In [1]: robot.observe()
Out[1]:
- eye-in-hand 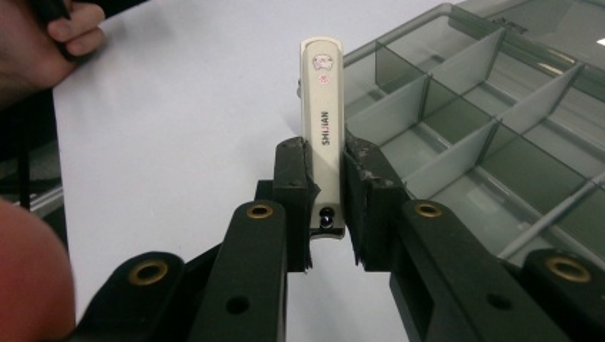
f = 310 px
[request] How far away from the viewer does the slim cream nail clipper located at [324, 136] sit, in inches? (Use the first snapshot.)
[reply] Approximately 4.0 inches.
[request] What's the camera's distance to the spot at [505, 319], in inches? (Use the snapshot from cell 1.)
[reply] Approximately 1.8 inches.
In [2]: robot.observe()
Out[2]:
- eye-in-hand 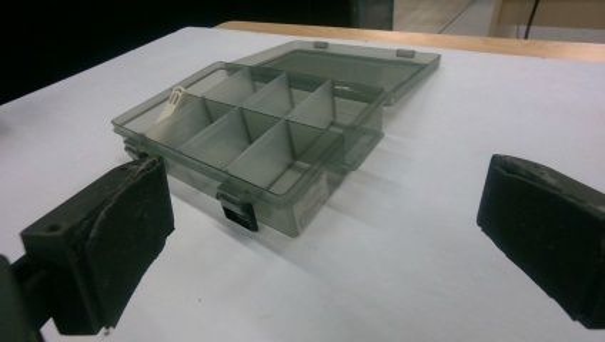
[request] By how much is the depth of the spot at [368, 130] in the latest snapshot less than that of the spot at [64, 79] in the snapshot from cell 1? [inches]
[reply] 4.2 inches.
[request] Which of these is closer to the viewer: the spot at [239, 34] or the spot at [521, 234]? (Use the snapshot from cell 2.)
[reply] The spot at [521, 234].
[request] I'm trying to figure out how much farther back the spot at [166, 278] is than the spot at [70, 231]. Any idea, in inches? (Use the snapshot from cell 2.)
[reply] Approximately 5.2 inches.
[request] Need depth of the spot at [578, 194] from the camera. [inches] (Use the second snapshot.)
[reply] Approximately 2.5 inches.
